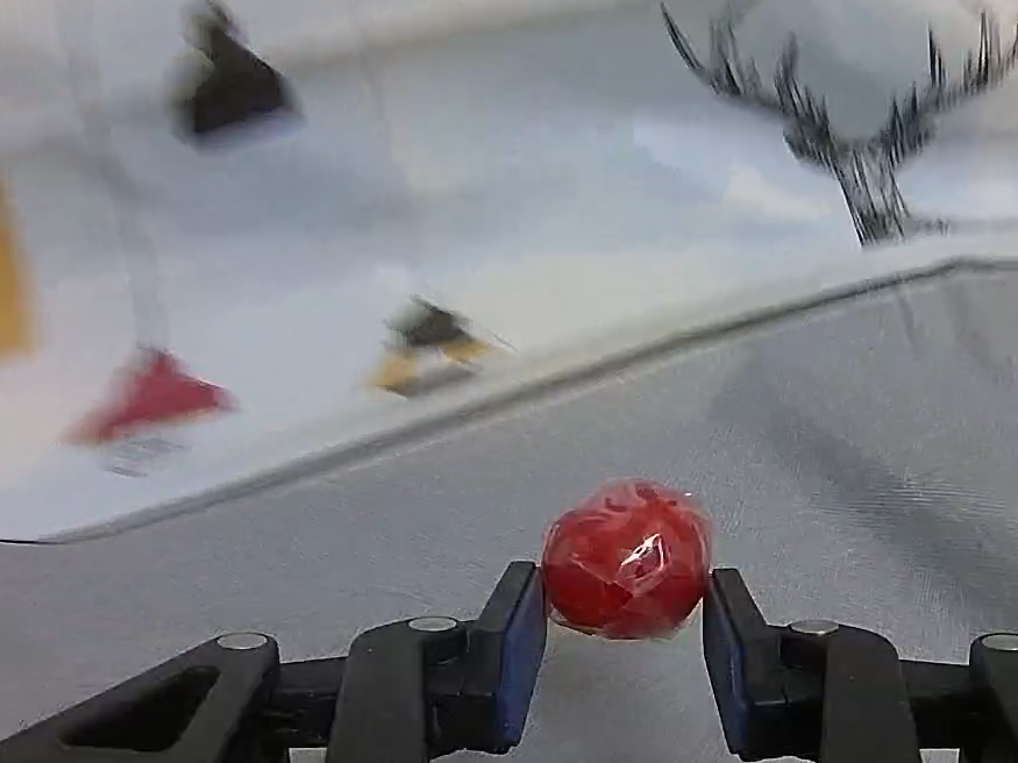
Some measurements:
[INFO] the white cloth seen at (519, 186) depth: 0.397 m
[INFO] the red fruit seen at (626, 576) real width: 0.026 m
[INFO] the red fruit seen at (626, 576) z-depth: 0.128 m
